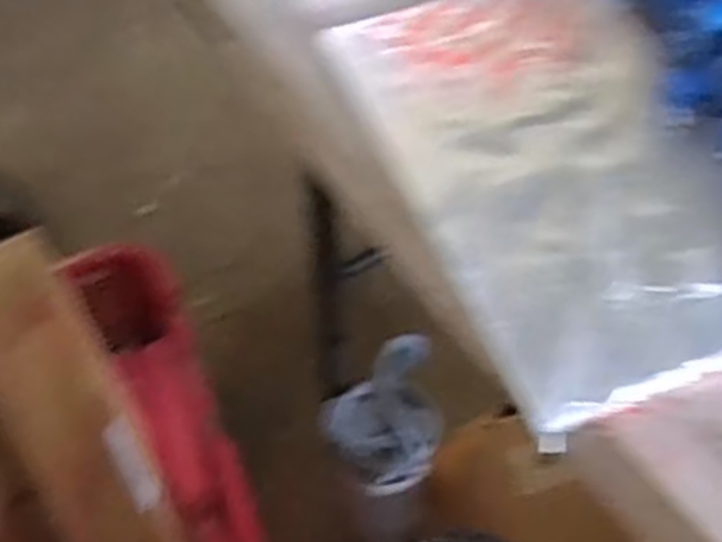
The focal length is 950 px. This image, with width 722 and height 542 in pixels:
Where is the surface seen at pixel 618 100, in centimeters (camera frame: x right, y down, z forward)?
(12.7, -8.4, 47.8)

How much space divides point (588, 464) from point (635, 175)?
143 millimetres

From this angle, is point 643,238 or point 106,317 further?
point 106,317

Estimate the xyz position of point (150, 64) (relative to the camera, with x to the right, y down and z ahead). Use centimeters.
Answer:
(-33.6, -32.7, 149.9)

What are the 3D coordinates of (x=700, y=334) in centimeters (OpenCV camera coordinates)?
(14.0, 2.6, 39.6)

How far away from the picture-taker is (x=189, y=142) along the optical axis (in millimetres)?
1500

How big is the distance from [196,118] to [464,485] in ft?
2.66

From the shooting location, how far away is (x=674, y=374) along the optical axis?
0.39 metres

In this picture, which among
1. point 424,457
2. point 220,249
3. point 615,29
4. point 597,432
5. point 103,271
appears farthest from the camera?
point 220,249

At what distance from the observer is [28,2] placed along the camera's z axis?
5.710 ft

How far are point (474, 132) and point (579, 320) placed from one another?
111 millimetres

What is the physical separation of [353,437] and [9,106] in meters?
1.16

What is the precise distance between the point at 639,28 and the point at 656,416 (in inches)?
8.83

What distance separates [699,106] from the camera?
0.46 m

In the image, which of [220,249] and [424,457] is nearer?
[424,457]

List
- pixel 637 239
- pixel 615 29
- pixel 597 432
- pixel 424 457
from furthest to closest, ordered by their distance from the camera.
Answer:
pixel 424 457 > pixel 615 29 > pixel 637 239 > pixel 597 432

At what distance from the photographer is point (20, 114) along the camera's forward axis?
1.76m

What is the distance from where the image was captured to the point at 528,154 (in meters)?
0.45

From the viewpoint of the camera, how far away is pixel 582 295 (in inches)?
16.08

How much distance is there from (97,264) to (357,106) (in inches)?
23.13

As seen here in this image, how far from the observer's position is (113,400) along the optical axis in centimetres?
81.7

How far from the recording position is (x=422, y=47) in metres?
0.49
